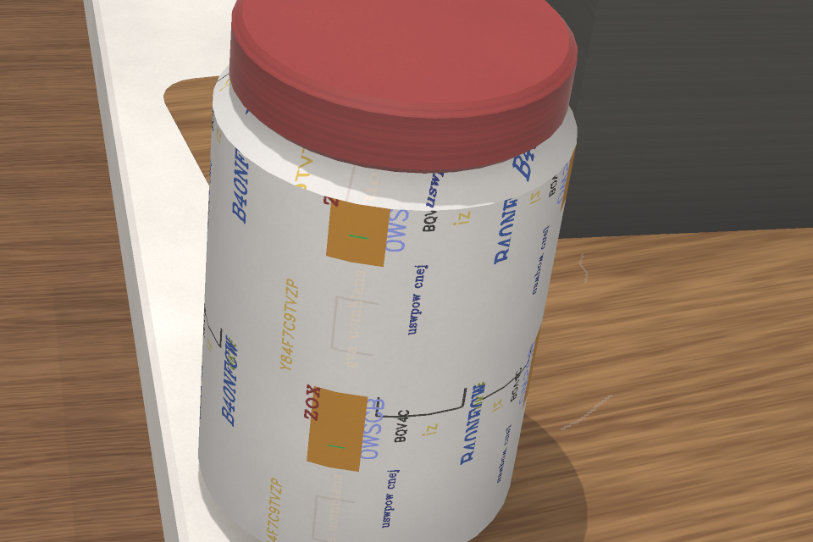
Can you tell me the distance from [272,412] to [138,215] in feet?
0.480

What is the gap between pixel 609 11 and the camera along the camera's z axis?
43.4cm

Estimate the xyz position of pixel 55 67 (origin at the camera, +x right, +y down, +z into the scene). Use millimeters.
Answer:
(-402, -233, 1845)

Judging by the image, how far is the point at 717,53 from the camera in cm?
45.0

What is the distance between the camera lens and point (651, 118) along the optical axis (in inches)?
18.02

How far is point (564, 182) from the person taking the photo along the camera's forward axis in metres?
0.321

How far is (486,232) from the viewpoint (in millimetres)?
306

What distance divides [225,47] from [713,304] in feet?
0.643

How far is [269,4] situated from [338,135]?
37mm

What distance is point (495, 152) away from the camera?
299 millimetres

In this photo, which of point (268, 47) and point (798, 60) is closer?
point (268, 47)

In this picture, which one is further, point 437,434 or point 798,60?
point 798,60

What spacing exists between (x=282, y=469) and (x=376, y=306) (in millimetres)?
51

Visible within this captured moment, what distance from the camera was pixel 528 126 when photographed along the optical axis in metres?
0.301

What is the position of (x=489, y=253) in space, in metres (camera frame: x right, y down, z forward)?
(0.016, -0.003, 0.310)

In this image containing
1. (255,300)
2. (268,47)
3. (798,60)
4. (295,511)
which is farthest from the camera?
(798,60)

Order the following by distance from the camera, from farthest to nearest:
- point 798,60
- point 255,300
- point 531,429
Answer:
1. point 798,60
2. point 531,429
3. point 255,300

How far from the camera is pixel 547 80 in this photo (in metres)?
0.302

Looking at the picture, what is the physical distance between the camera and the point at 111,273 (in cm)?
153.7

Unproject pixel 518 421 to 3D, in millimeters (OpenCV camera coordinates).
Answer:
(25, 33, 357)

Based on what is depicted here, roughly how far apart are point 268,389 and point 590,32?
0.159 m

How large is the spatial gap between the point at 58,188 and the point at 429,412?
1370 millimetres
